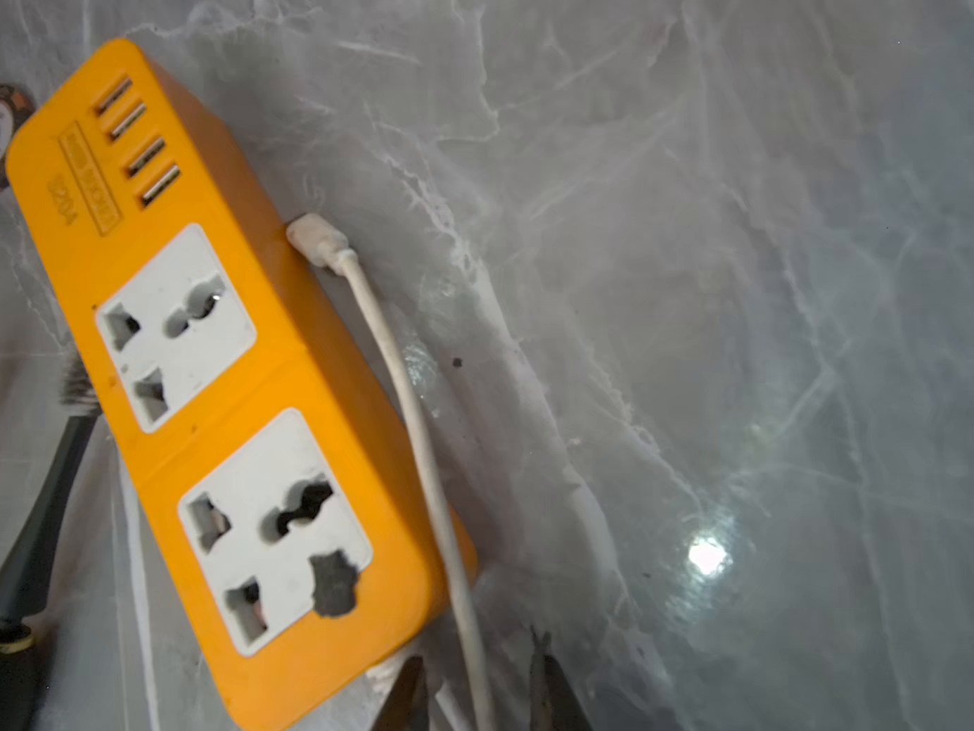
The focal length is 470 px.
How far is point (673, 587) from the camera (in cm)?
10.2
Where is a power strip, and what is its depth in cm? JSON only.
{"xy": [259, 432], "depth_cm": 9.7}
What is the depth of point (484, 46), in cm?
13.1
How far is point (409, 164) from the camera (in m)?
0.13
